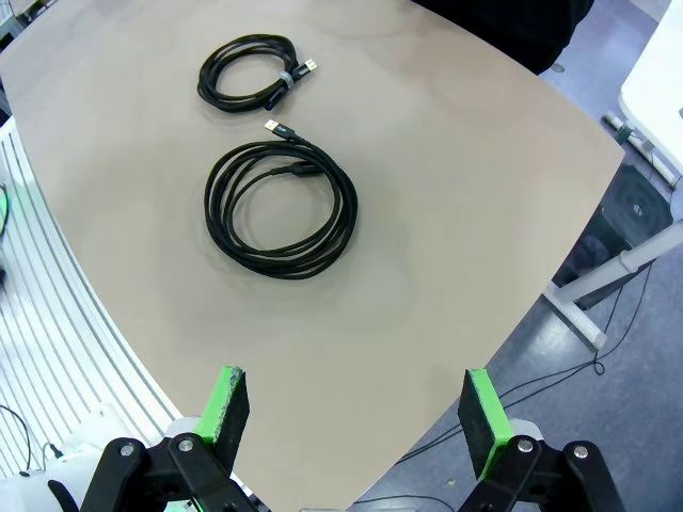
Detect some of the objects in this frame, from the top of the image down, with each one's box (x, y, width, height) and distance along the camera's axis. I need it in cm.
white table: [0, 0, 622, 512]; 39.8 cm
coiled black cable: [197, 34, 120, 79]; 45.9 cm
coiled black cable: [204, 121, 154, 158]; 36.6 cm

